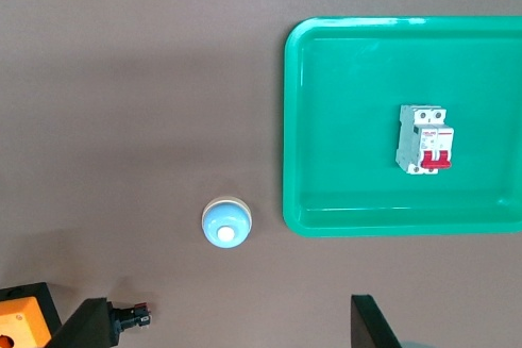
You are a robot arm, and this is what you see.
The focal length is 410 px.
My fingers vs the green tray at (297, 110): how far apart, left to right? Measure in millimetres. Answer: right 60
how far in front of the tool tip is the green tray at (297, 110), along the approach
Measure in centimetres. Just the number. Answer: 31.5
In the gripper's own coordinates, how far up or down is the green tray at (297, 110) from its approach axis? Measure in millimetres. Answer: up 73
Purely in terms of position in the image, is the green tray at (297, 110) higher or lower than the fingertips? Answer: higher
